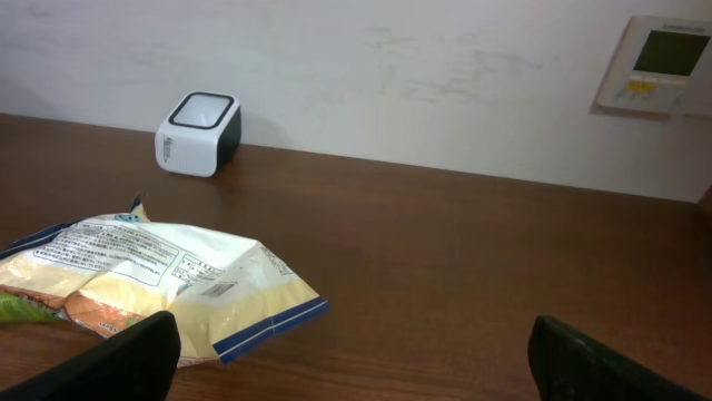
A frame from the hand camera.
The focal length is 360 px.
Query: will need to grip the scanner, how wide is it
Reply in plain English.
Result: About 119 mm across.
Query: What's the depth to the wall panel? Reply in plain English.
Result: It's 506 mm away.
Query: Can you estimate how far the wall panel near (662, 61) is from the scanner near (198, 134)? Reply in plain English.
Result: Roughly 658 mm.
